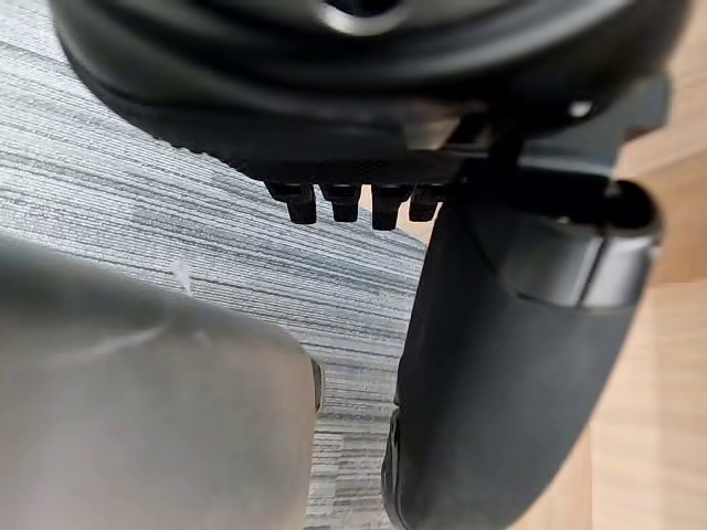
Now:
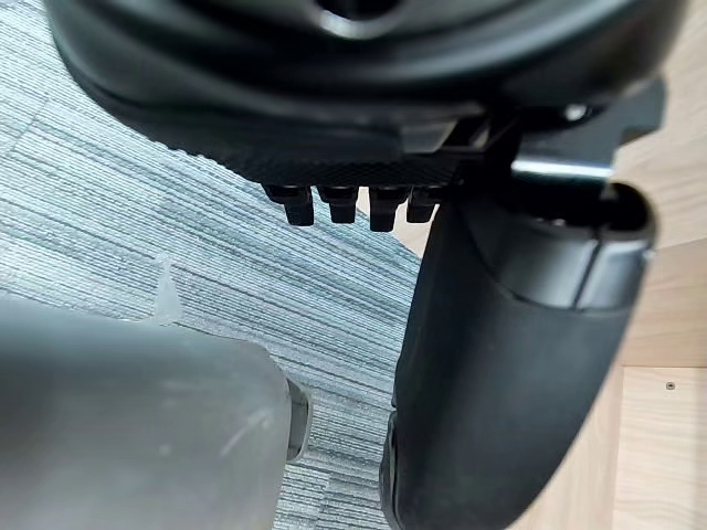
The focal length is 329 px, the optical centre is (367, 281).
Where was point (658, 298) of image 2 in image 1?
hidden
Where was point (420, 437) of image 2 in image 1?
on the gripper
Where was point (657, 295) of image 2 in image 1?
hidden
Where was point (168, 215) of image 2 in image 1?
[143, 222]
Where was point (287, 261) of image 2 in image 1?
[269, 249]
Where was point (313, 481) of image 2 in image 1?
[329, 444]
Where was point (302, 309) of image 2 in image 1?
[291, 292]
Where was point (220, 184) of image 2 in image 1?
[188, 183]
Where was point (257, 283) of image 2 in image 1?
[244, 274]
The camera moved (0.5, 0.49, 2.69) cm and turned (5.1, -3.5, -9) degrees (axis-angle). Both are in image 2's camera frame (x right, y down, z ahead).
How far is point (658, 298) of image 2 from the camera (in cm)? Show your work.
In image 1: hidden, so can't triangulate
Depth: about 36.1 cm
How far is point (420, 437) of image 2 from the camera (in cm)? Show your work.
In image 1: it moves with the camera, so can't triangulate
Depth: about 6.1 cm
